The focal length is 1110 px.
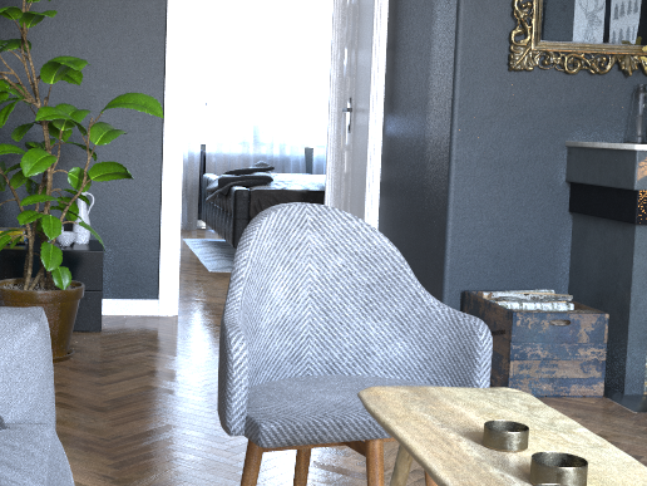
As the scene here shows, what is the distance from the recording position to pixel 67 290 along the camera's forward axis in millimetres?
4416

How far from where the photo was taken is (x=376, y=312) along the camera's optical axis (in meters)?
2.69

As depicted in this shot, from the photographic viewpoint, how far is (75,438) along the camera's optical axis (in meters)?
3.43

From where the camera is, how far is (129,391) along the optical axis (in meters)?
4.07

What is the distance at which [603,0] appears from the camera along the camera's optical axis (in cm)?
481

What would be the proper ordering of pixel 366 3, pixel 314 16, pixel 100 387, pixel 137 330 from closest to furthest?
1. pixel 100 387
2. pixel 137 330
3. pixel 366 3
4. pixel 314 16

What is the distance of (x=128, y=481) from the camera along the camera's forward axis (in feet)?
10.0

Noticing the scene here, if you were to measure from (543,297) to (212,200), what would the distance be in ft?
13.2

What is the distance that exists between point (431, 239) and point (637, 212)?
0.97 metres

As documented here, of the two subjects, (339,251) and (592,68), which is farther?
(592,68)

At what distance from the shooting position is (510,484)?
147 cm

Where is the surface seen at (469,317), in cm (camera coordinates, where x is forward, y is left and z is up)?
(259, -33, -17)

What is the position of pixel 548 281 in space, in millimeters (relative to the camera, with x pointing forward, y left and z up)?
(4919, -966, -167)

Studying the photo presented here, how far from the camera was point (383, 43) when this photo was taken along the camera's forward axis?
577 cm

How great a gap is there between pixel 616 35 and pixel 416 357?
266 centimetres

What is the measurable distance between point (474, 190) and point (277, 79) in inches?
225

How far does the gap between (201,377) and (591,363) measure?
1496 mm

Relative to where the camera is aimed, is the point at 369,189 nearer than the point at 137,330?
No

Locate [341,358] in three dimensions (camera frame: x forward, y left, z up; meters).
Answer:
(2.69, -0.04, -0.28)

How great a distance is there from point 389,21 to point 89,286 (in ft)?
6.72

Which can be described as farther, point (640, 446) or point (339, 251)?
point (640, 446)

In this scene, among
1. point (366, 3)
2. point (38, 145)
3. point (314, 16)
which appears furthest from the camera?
point (314, 16)

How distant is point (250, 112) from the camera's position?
10219mm
